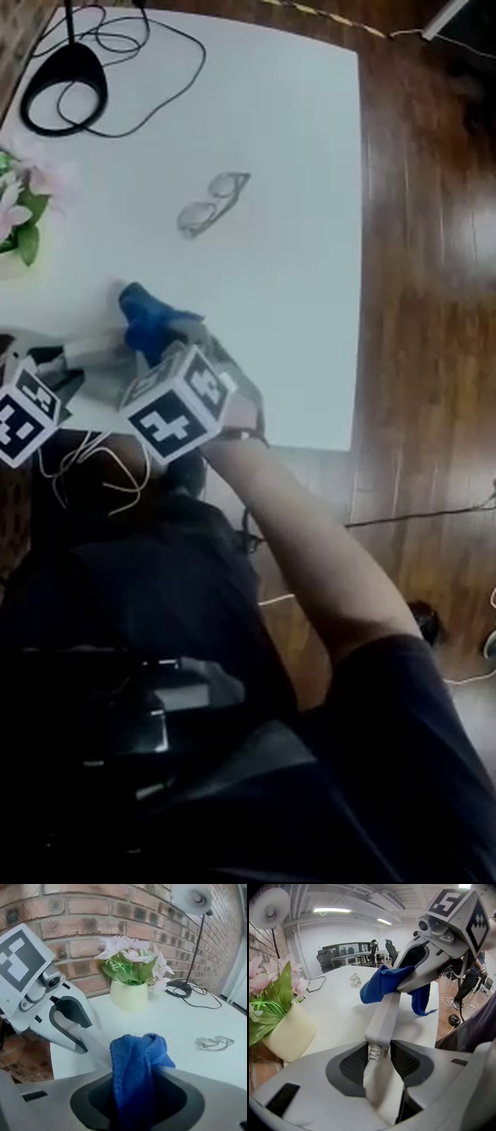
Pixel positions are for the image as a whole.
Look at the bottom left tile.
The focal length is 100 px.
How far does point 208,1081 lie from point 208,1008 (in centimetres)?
41.8

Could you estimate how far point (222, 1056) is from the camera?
0.14 metres

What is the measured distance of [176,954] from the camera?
0.44 meters

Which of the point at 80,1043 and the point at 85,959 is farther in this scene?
the point at 85,959

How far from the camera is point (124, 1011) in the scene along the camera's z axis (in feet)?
0.94

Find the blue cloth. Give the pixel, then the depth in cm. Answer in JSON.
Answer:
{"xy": [131, 1067], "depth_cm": 7.5}

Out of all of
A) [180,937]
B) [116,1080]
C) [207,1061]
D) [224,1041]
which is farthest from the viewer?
[180,937]

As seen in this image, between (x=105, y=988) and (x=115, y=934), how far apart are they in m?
0.19

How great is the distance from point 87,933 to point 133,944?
5.30 inches

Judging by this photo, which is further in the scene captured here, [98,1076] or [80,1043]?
[80,1043]

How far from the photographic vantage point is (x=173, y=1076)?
6.2 cm

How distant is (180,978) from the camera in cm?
57.3

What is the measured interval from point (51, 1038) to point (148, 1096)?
5.36 inches

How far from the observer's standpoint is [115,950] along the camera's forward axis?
8.48 inches

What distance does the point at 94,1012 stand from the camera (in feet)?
0.93

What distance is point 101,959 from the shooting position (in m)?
0.24

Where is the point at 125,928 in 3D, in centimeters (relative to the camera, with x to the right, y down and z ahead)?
(-0.1, -26.0, 27.3)

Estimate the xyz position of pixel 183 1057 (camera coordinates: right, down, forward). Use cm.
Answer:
(12.4, 10.5, 16.2)
